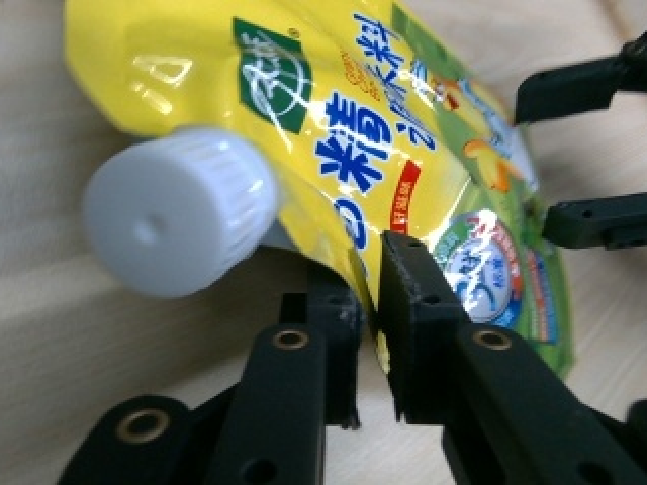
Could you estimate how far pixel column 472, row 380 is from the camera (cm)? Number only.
6.5
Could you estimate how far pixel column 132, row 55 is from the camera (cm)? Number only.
8.3
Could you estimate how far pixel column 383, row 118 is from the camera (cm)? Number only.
10.7
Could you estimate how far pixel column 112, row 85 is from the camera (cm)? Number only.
8.2
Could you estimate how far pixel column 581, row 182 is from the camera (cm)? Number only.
25.2
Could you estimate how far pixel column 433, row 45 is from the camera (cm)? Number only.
18.0
